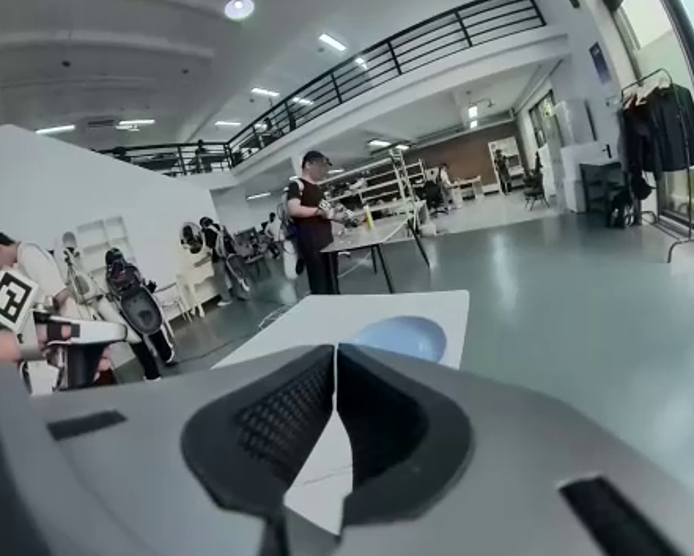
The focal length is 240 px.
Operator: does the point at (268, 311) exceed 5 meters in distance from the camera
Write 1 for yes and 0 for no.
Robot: 0
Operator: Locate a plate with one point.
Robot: (403, 339)
